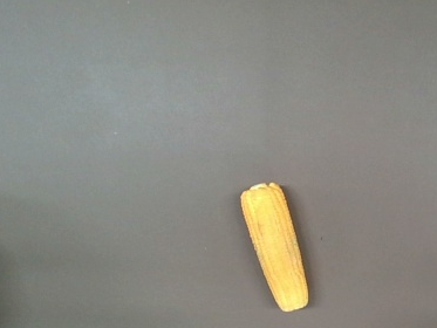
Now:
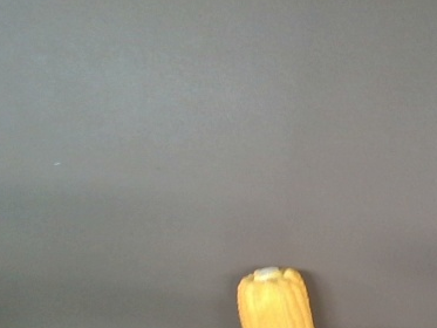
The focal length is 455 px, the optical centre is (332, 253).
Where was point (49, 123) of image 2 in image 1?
[111, 106]
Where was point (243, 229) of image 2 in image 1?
[240, 162]
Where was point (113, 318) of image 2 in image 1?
[161, 231]
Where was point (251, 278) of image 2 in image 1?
[248, 189]
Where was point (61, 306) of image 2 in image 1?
[126, 227]
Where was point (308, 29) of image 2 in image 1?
[268, 32]
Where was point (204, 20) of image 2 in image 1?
[204, 32]
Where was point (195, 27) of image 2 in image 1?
[198, 37]
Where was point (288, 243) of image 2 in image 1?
[270, 168]
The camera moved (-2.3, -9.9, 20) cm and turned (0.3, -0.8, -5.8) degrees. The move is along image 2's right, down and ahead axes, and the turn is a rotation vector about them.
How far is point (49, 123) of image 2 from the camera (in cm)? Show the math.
In image 1: (111, 106)
Lens distortion: small
Corrected for the turn = (111, 106) rotated by (-0.3, 0.8, 5.8) degrees = (135, 88)
Shift in x = 135 - 49 = 86 px
Pixels from centre = 135 - 332 = -197 px
Depth = (focal length · move right - pixels from centre · move ahead) / shift = (455 · (-2.3) - (-197) · 20) / 86 = (-1046.5 - (-3940)) / 86 = 2893.5 / 86 = 33.6 cm
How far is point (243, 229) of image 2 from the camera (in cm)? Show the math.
In image 1: (240, 162)
Lens distortion: small
Corrected for the turn = (240, 162) rotated by (-0.3, 0.8, 5.8) degrees = (256, 156)
Shift in y = 156 - 229 = -73 px
Pixels from centre = 156 - 253 = -97 px
Depth = (focal length · move down - pixels from centre · move ahead) / shift = (455 · (-9.9) - (-97) · 20) / (-73) = (-4504.5 - (-1940)) / (-73) = -2564.5 / (-73) = 35.1 cm
